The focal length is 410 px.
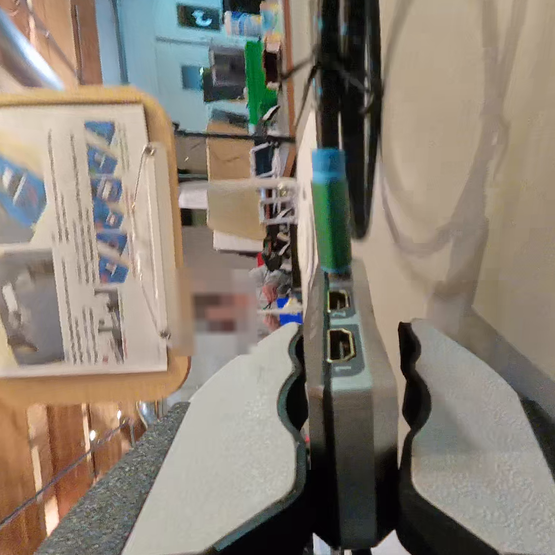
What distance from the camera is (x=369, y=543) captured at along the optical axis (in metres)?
0.07

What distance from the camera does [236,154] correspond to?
224.0 centimetres

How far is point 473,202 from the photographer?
0.13 m

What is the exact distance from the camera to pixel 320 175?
120 millimetres

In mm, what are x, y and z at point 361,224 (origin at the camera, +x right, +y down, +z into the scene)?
(30, -17, 143)

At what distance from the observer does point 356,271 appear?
0.13 meters

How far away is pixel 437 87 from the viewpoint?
0.510 feet

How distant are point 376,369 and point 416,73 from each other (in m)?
0.14

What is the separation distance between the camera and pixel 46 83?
4455mm

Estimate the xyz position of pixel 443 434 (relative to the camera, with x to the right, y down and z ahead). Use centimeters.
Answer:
(3.4, 3.2, 7.4)

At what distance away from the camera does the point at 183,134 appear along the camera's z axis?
66.58 inches

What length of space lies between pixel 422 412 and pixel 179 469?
51mm

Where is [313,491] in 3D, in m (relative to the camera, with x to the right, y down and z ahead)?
(0.007, 0.044, 0.078)

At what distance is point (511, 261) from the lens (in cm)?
10.5

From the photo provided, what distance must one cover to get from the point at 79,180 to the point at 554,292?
0.51 metres
